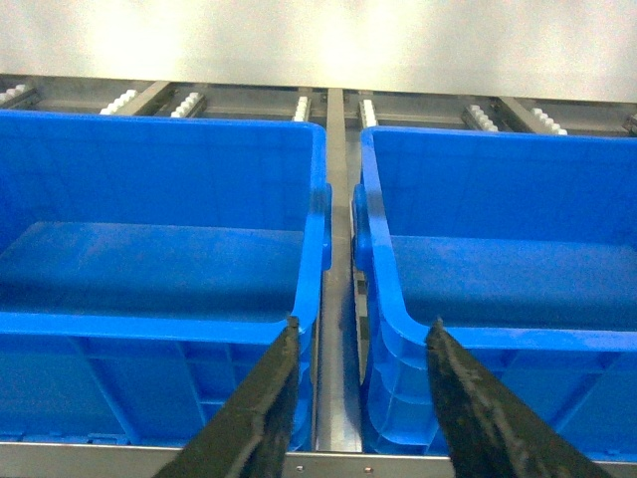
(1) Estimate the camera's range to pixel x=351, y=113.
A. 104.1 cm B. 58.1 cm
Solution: A.
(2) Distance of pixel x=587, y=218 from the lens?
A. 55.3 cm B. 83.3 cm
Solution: A.
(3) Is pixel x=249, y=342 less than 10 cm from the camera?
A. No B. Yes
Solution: A.
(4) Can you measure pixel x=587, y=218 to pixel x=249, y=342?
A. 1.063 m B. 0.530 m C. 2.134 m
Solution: B.
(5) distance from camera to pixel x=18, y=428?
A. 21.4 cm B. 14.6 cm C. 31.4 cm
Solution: C.
